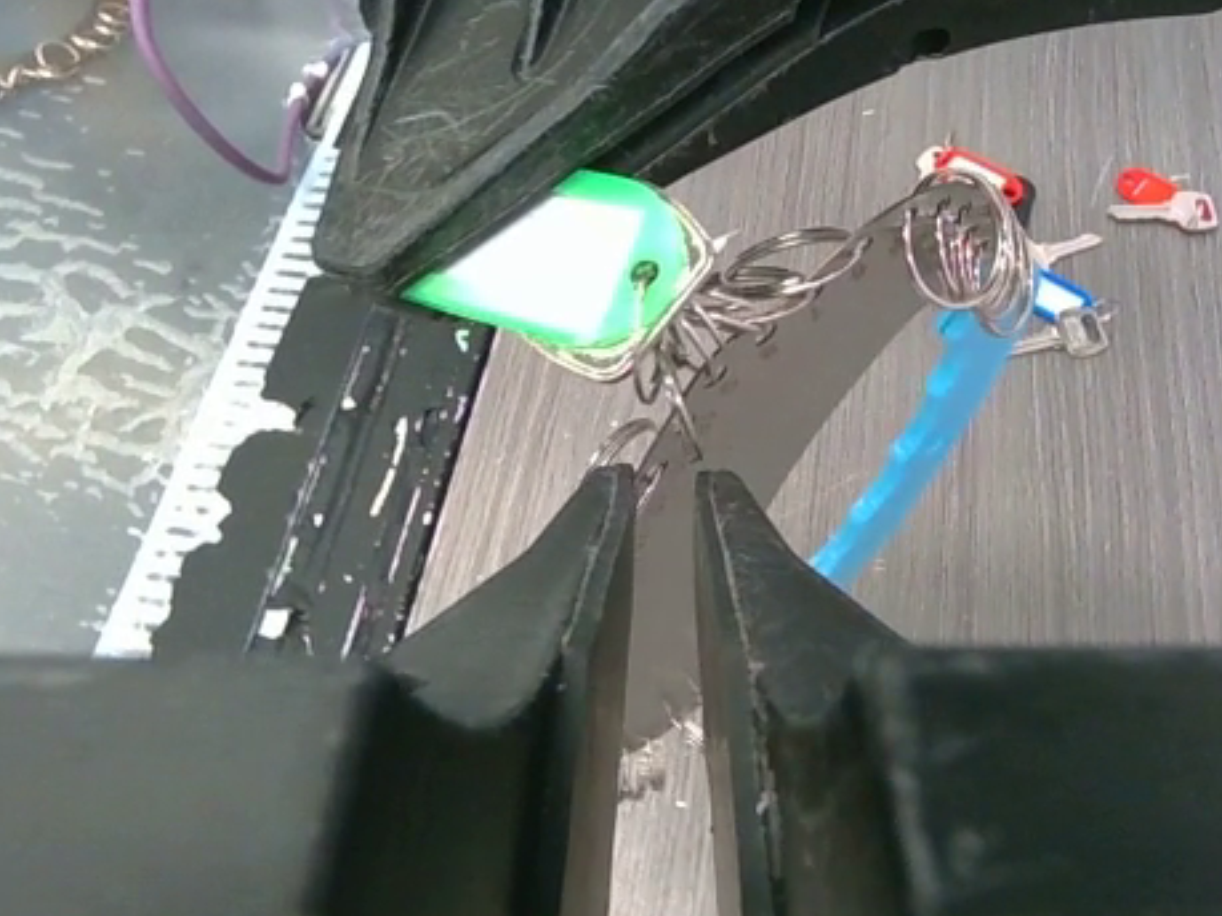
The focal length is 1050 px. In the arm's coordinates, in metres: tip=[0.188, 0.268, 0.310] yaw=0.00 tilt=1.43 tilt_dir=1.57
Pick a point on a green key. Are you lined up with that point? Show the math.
Green key: at (589, 272)
Where the gripper would land, going straight down: (674, 818)
Offset right in the image ~ -0.009 m
Offset up in the image ~ 0.013 m
Image right, in the arm's axes = (cos(yaw), sin(yaw)) = (cos(0.00), sin(0.00)) = (1.000, 0.000)
Image up, in the arm's axes = (-sin(yaw), cos(yaw)) = (0.000, 1.000)
Move = offset right * image right + offset up * image up = -0.009 * (1.000, 0.000) + 0.013 * (0.000, 1.000) = (-0.009, 0.013) m
Goal = tip + move = (0.188, 0.268) + (-0.009, 0.013) = (0.179, 0.281) m
Distance to move = sqrt((-0.009)**2 + 0.013**2) = 0.016 m
Lined up (within 0.02 m)? 0.016 < 0.02, so yes
